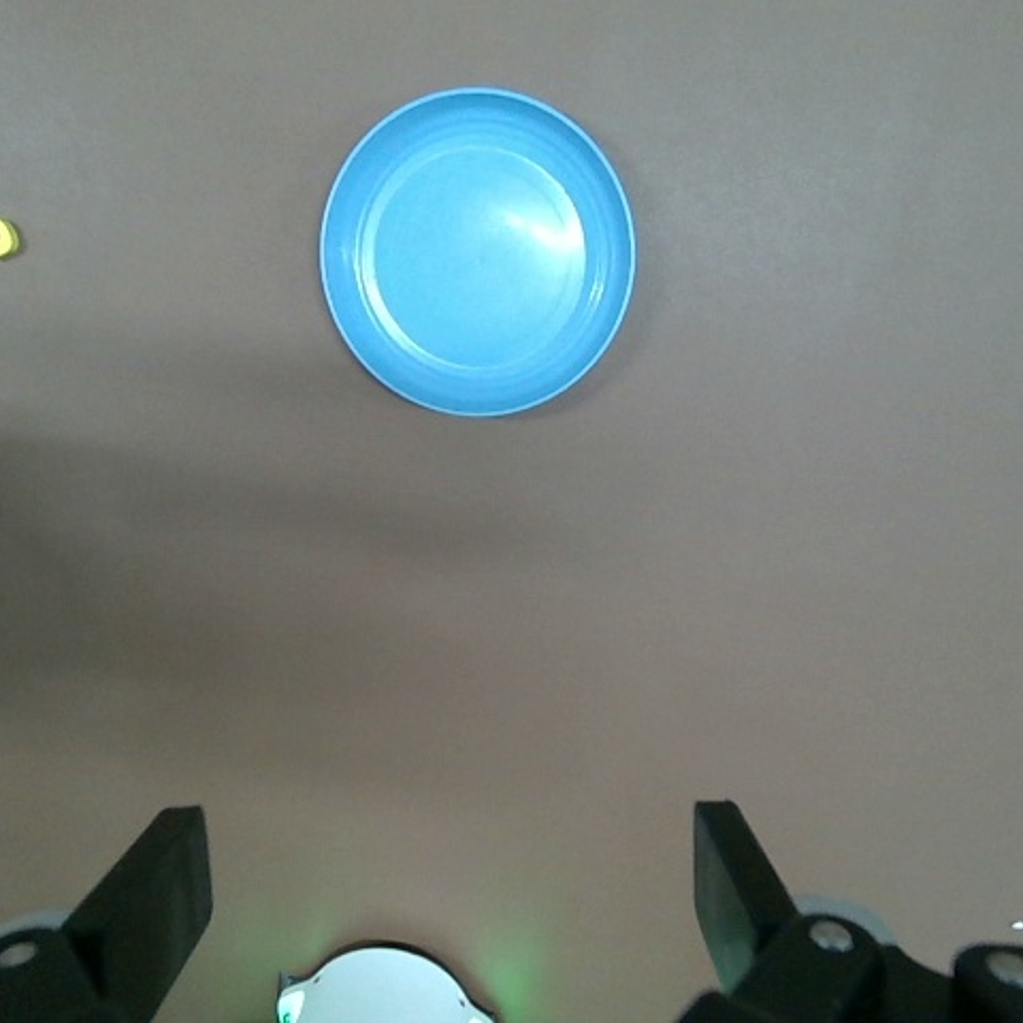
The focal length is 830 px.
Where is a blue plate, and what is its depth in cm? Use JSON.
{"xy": [476, 218], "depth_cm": 52.4}
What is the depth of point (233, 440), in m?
0.58
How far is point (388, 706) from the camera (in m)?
0.63
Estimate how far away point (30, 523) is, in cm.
60.4
